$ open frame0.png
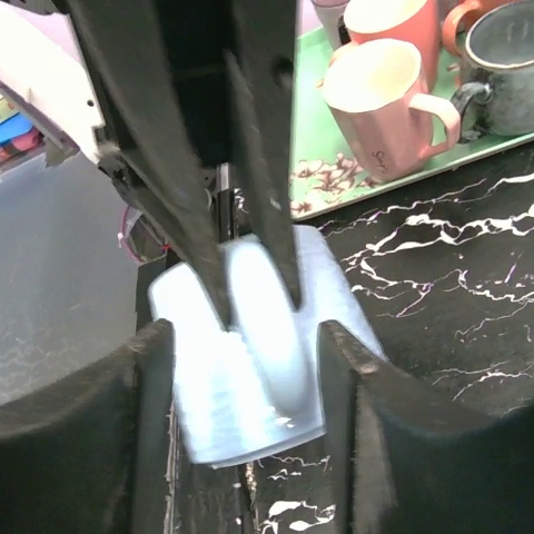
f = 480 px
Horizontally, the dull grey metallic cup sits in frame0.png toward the right.
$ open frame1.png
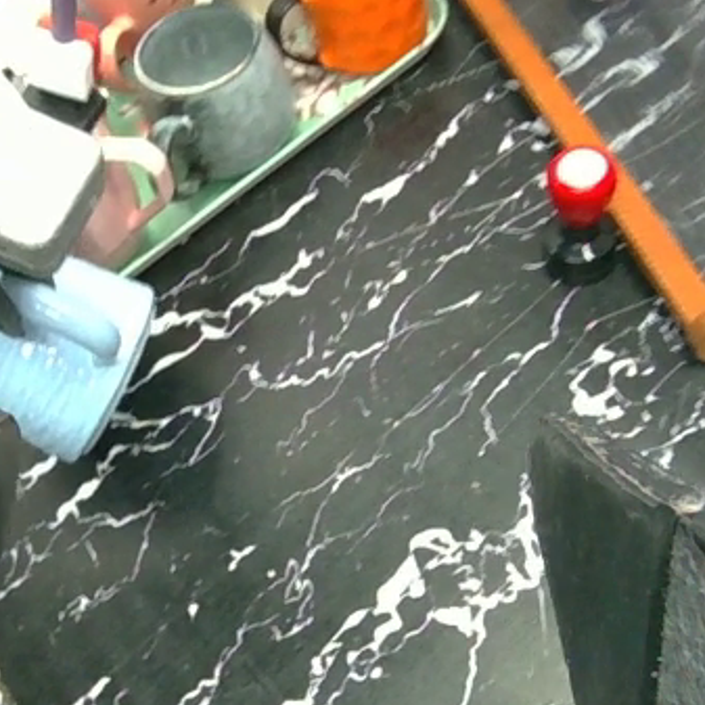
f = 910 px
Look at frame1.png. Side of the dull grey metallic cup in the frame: left.
